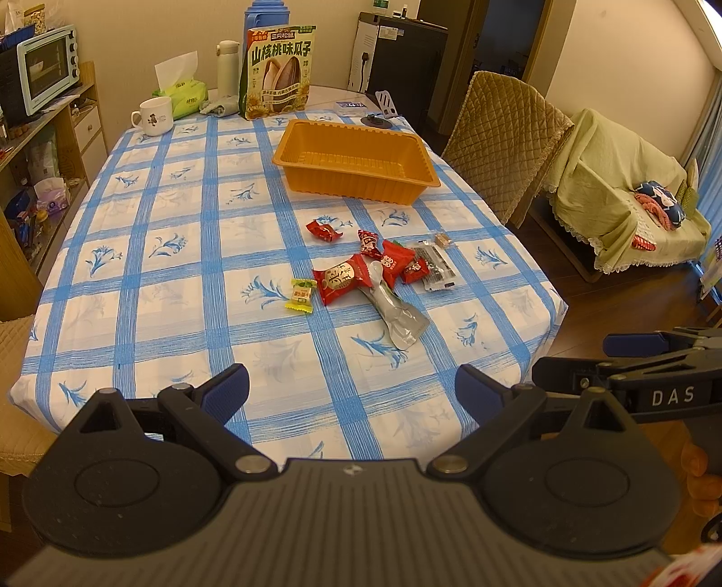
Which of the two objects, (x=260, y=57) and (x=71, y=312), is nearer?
(x=71, y=312)

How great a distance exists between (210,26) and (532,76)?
6.462ft

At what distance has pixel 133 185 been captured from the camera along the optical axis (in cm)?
52.4

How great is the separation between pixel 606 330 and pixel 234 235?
194.9 centimetres

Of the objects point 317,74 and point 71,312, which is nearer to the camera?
point 71,312

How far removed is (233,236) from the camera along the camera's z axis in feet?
1.52

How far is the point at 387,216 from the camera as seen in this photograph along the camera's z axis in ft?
1.80

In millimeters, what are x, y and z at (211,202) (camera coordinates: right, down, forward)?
(-233, -139, 512)

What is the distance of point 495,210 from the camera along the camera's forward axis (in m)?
1.07

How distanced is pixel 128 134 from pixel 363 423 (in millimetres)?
875

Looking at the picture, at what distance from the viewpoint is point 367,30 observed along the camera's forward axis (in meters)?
1.07

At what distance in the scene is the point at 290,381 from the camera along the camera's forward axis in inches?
13.10

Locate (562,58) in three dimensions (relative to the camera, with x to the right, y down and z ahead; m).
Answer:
(1.314, -1.415, 1.431)

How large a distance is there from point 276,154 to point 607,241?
1935 millimetres

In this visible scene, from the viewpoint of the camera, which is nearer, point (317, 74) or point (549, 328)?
point (549, 328)

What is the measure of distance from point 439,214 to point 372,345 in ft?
1.02

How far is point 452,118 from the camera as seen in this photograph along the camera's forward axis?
2863mm

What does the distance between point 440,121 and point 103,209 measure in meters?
3.06

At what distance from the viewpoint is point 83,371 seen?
28.5cm

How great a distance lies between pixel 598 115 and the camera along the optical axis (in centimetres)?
149.1

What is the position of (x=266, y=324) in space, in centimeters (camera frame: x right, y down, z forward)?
(-9.8, 4.5, 37.5)

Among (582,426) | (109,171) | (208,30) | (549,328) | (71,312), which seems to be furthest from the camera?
(208,30)

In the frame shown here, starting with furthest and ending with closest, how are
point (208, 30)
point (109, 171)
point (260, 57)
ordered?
point (208, 30) → point (260, 57) → point (109, 171)
